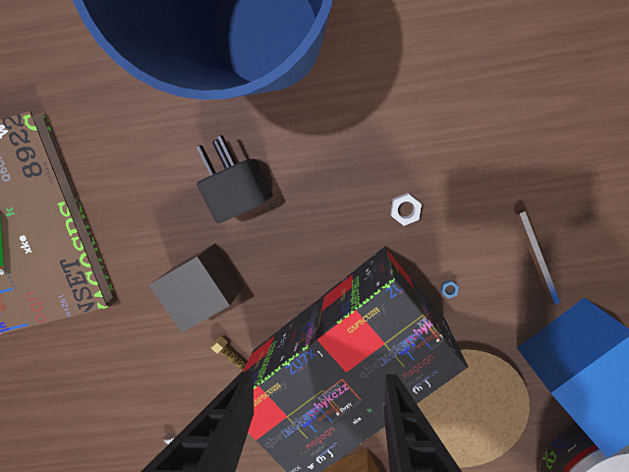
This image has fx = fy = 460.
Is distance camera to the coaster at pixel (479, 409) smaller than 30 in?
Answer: Yes.
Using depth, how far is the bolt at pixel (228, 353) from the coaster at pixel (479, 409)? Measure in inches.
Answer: About 6.5 in.
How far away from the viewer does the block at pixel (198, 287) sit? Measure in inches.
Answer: About 10.1 in.
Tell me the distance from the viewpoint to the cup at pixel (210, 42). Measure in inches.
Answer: About 9.8 in.
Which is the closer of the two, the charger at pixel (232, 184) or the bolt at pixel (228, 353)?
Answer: The charger.
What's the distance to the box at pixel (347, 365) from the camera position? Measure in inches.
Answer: About 8.8 in.
